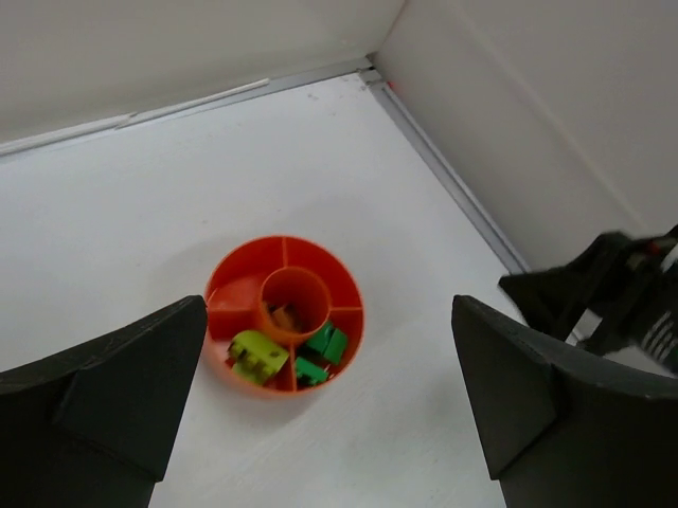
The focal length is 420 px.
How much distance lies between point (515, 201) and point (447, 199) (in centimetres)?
11.6

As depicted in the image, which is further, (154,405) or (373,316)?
(373,316)

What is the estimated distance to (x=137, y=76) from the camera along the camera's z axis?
49.1cm

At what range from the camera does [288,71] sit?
2.137ft

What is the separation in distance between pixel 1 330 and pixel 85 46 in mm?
292

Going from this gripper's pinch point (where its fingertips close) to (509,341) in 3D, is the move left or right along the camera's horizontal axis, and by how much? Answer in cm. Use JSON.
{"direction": "right", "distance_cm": 4.6}

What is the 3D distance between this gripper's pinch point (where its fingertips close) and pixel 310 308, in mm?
251

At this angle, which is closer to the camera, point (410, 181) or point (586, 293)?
point (586, 293)

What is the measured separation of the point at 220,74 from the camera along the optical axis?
571 mm

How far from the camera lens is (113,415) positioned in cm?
9.1

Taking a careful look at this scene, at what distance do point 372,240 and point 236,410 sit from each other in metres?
0.271

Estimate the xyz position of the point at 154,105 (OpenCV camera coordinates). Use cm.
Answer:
(-24.3, -20.1, 53.3)

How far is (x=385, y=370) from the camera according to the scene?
1.595 feet

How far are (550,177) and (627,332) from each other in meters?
0.378

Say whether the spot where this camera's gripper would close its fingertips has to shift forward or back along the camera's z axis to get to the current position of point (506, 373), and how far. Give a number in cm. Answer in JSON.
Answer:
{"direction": "back", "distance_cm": 4.8}

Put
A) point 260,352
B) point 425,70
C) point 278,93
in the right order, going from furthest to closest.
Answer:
point 425,70 > point 278,93 > point 260,352

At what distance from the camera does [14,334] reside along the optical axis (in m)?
0.371

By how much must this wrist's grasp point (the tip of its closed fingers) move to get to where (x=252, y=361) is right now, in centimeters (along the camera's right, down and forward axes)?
(-7.0, 7.0, 20.1)

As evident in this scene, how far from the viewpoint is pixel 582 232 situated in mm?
602

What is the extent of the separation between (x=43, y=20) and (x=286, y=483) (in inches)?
19.34

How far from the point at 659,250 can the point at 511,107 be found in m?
0.410

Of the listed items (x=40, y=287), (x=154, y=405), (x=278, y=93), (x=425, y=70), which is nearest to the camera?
(x=154, y=405)

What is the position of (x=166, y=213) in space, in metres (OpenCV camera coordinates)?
(-0.199, -0.053, 0.469)

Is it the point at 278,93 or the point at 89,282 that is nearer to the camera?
the point at 89,282

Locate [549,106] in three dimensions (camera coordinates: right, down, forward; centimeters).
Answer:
(28.6, -21.2, 56.6)

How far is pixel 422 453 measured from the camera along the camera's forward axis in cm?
46.3

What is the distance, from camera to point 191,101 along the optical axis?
1.810ft
